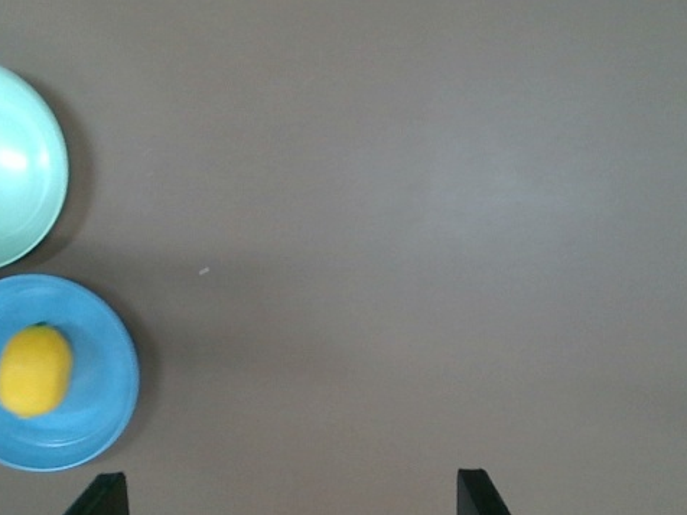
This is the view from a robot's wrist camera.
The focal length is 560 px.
With the gripper as reference, the lemon sits to the left.
From where the picture was taken, the lemon is about 52cm away.
